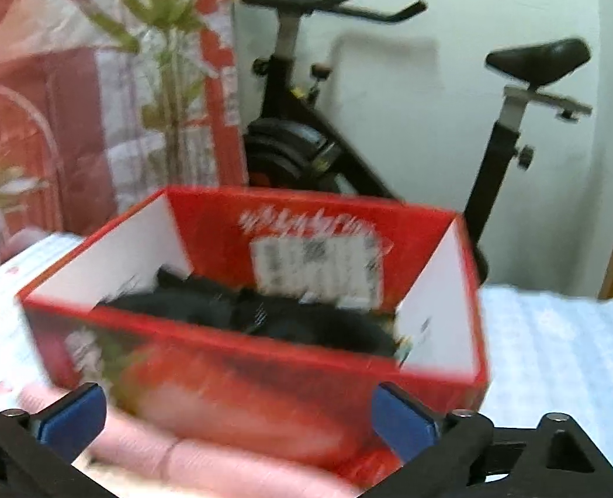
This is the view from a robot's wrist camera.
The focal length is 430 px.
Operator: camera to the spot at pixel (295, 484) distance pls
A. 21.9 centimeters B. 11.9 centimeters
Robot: A.
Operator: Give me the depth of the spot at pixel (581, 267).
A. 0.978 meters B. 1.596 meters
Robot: A.
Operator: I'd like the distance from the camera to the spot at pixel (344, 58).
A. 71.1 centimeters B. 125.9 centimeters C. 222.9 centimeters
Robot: B.
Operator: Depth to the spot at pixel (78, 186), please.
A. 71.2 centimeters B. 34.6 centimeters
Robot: A.
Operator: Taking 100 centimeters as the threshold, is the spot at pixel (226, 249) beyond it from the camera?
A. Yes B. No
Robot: B.
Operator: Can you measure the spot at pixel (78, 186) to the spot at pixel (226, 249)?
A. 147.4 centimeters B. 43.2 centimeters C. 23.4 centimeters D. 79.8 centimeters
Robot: B.
